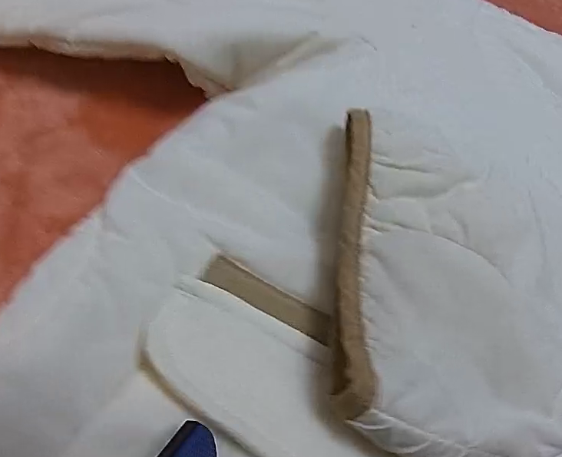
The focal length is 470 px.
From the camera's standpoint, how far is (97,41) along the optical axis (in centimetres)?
17.9

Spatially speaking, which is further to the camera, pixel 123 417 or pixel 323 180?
pixel 323 180

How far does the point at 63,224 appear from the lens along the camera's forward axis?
16.7 centimetres

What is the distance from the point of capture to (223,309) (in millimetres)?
147

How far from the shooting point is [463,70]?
234 millimetres

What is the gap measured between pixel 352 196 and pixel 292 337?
0.052 m

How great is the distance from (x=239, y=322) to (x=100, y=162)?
0.302ft

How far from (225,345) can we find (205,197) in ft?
0.169

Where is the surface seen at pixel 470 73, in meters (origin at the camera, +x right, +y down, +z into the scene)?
(0.098, -0.087, 0.235)

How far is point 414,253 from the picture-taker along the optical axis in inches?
6.25

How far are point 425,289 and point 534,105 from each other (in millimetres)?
165

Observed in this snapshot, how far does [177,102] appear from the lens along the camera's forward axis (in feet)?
0.686

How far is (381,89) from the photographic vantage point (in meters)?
0.202

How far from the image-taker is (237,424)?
0.129 m

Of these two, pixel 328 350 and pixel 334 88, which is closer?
pixel 328 350

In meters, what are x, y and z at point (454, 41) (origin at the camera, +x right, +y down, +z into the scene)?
(0.094, -0.111, 0.247)

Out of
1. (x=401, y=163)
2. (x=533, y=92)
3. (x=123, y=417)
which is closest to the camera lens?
(x=123, y=417)

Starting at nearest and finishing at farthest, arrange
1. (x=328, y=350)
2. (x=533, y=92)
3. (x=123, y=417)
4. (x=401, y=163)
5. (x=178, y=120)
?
(x=123, y=417) < (x=328, y=350) < (x=401, y=163) < (x=178, y=120) < (x=533, y=92)

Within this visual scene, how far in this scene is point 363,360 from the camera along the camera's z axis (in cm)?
13.4

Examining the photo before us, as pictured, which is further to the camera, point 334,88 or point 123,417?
point 334,88

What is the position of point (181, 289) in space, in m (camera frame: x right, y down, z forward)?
(-0.032, 0.018, 0.148)

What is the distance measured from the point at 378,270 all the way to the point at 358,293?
12mm
